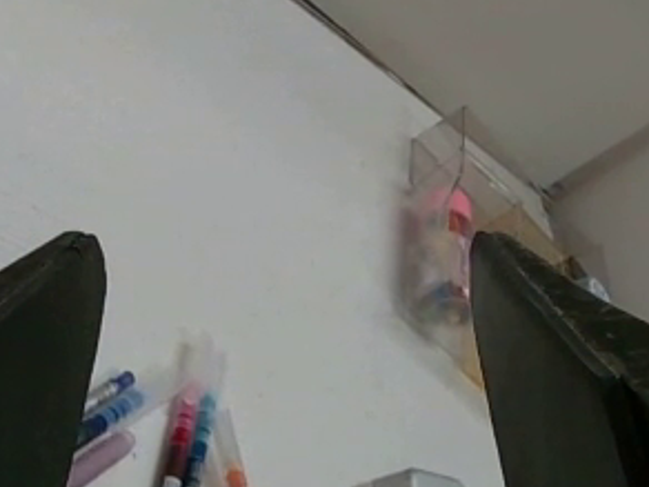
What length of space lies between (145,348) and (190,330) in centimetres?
3.6

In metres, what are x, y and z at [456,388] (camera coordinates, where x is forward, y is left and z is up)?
(0.675, -0.100, -0.108)

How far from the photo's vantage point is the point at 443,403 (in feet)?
2.122

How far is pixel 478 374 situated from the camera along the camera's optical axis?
27.21 inches

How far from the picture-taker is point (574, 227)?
106.3cm

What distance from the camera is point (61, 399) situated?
0.411ft

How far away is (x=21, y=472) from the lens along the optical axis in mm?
111

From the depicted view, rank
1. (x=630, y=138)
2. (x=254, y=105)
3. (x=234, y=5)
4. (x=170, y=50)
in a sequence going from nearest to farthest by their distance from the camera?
(x=170, y=50) < (x=254, y=105) < (x=234, y=5) < (x=630, y=138)

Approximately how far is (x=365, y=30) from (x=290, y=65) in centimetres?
18.0

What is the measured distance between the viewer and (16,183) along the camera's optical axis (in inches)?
16.60

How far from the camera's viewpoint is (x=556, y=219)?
1.074 m

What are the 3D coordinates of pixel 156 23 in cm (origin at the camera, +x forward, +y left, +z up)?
(57.7, 11.4, 14.9)

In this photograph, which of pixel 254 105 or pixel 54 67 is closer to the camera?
pixel 54 67

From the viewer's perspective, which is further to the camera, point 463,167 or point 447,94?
point 447,94

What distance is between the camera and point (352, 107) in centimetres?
75.1

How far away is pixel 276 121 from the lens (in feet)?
2.108

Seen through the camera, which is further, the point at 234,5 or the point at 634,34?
the point at 634,34

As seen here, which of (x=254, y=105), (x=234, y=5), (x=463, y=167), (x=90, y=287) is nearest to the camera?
(x=90, y=287)

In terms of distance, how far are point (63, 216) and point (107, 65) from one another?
0.124 metres

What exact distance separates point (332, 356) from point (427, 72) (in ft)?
1.431

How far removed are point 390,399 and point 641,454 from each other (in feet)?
1.739

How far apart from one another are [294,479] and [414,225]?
0.286 m

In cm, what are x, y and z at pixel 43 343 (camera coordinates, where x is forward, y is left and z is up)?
(11.7, 3.7, -1.3)
